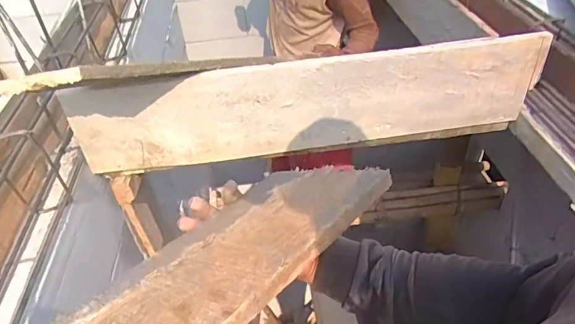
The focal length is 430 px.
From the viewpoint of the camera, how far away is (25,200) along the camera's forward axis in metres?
0.687

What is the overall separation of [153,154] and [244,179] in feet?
5.226

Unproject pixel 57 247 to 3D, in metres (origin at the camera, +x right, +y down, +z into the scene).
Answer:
(-0.345, 0.127, 0.644)

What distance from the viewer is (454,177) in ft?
8.316

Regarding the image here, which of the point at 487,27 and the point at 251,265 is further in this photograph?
the point at 487,27

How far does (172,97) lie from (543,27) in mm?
751

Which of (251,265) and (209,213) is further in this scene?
(209,213)

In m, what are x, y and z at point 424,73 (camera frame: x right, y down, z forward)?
(0.249, -0.162, 0.784)

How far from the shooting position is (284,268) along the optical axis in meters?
0.346

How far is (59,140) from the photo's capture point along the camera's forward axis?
0.827 metres

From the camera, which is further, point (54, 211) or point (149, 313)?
point (54, 211)

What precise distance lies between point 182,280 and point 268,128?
0.456m

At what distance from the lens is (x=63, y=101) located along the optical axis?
708mm

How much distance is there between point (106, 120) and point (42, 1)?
1.413 metres

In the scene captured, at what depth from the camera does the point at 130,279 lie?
40.8cm

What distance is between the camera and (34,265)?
0.623 m

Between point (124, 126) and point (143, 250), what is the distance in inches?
15.67

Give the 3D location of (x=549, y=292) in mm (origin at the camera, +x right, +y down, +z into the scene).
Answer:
(223, 111, 366)

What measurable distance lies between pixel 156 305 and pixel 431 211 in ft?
7.283

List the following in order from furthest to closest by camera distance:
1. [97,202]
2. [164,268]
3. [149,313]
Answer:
[97,202]
[164,268]
[149,313]

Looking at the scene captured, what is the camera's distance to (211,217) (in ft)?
1.615

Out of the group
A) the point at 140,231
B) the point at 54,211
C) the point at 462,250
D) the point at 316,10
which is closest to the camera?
the point at 54,211

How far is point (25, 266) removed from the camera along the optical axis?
0.629 metres
